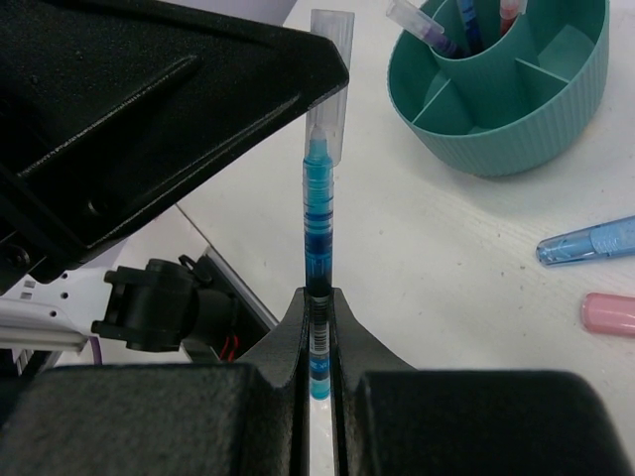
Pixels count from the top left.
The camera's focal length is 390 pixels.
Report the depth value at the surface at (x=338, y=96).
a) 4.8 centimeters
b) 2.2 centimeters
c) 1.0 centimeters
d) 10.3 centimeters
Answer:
d) 10.3 centimeters
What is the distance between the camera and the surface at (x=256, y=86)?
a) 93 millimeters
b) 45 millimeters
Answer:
a) 93 millimeters
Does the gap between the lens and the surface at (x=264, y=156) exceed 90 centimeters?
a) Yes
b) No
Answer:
b) No
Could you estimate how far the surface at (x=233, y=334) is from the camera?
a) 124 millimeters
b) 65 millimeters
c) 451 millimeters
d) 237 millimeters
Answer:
c) 451 millimeters
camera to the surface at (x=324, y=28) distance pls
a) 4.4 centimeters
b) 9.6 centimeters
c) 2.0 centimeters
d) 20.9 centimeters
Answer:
b) 9.6 centimeters
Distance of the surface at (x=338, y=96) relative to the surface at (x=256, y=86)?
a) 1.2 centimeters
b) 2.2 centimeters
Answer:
b) 2.2 centimeters
